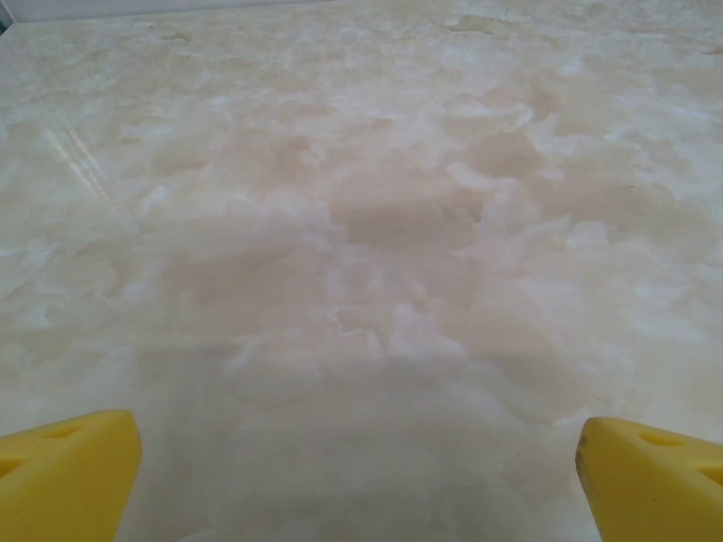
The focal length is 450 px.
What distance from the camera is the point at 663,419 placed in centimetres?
14.4

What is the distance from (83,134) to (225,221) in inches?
4.98

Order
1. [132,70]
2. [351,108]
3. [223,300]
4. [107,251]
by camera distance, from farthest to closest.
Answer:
[132,70]
[351,108]
[107,251]
[223,300]

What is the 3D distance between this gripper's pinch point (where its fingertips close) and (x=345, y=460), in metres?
0.055

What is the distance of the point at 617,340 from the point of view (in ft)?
0.531

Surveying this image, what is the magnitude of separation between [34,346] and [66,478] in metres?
0.130

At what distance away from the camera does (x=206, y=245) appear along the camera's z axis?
7.93 inches

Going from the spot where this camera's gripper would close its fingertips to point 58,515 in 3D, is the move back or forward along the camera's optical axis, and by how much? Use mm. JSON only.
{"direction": "back", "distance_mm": 23}

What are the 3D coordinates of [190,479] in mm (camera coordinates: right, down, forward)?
(-53, 66, 142)

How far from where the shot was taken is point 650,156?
8.68 inches

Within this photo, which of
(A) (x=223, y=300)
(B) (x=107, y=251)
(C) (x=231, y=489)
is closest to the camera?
(C) (x=231, y=489)

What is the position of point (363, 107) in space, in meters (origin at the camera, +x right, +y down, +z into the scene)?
(0.005, -0.097, 0.259)

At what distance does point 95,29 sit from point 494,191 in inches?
13.33

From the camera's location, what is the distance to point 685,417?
0.144 metres

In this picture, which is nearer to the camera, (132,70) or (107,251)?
(107,251)

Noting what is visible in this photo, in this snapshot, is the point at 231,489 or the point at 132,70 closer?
the point at 231,489

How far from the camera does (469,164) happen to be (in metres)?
0.224

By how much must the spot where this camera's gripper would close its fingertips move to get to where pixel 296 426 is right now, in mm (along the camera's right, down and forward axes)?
(-20, 17, 56)

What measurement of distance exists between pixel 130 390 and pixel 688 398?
7.67 inches

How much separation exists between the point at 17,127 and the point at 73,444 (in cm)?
27.9

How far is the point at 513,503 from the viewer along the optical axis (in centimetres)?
13.2

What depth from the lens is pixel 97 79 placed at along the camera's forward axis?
299 millimetres

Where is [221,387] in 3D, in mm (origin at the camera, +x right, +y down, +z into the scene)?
(-48, 41, 160)

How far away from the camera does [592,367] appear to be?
156 millimetres

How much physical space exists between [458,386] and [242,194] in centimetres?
13.8

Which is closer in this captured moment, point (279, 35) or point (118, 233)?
point (118, 233)

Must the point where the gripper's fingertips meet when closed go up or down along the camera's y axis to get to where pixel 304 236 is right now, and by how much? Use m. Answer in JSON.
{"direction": "up", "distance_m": 0.052}
